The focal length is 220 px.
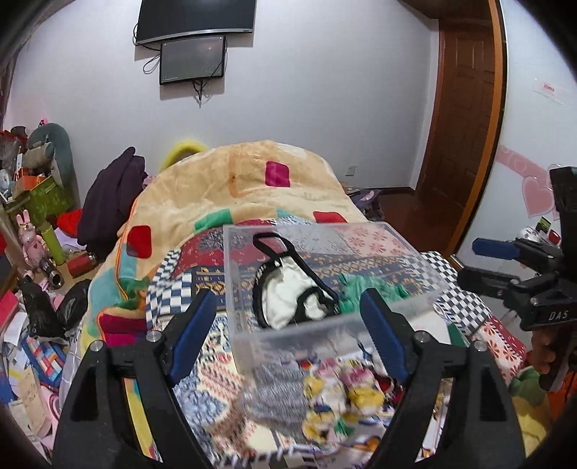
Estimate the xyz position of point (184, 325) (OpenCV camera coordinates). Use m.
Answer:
(-0.042, 0.037, 0.076)

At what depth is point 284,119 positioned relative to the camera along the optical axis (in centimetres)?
140.1

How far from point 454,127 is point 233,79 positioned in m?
1.89

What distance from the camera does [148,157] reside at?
120.6 cm

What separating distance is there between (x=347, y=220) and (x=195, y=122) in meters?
1.18

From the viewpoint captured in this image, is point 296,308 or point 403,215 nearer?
point 296,308

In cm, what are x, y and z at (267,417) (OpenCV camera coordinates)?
(-1.9, 16.3, 14.5)

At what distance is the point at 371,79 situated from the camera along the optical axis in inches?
54.16

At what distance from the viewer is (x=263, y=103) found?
4.219 feet

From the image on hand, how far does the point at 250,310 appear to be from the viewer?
0.841ft

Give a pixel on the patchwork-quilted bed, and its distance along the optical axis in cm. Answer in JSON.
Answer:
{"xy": [267, 188], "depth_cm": 66.2}

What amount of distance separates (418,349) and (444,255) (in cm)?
154.0

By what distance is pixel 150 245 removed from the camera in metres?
0.50

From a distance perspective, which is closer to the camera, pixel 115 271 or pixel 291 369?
pixel 291 369

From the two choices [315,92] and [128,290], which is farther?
[315,92]

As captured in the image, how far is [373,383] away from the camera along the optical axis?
16.5 cm

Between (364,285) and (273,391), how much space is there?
17.6 centimetres

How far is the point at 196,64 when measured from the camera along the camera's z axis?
927 millimetres
